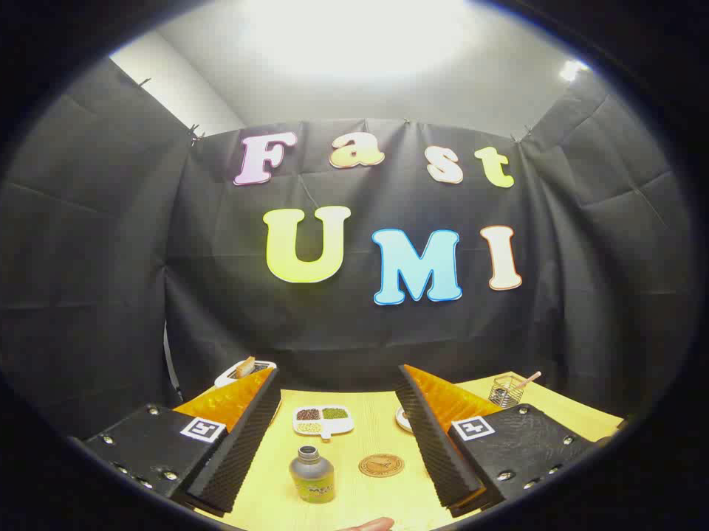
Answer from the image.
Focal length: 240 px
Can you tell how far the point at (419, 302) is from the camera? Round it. Depth: 80 cm.
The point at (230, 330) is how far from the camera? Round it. It's 75 cm away.
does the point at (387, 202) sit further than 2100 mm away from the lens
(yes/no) No
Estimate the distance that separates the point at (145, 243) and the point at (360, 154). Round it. That's roughly 95 cm.
